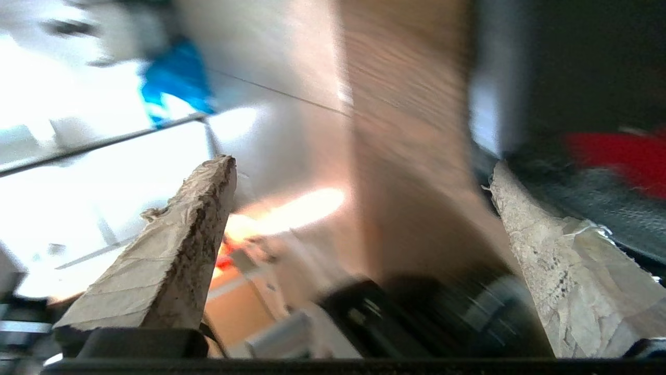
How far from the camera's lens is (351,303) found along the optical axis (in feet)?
1.501

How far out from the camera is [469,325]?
410mm

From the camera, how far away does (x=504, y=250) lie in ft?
1.444

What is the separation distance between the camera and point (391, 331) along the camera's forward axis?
414 millimetres

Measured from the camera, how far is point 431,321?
42.6 centimetres

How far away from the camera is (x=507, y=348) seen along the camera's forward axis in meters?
0.428

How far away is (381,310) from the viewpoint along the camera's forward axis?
445mm

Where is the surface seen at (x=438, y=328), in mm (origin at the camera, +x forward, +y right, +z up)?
(417, 130, -174)

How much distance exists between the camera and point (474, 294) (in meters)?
0.444

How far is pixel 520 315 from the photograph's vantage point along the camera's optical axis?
1.446 ft

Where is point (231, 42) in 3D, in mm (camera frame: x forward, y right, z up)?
(990, -305, 433)
